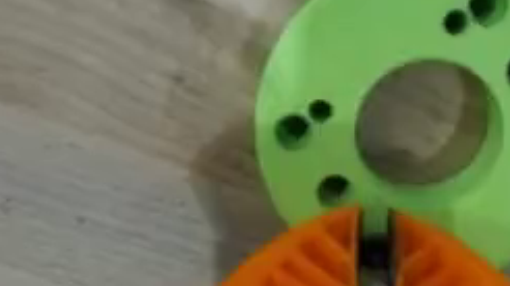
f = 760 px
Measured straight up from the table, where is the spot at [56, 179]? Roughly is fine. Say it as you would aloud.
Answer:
Zero inches.
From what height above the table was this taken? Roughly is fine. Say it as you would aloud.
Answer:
Eight inches.
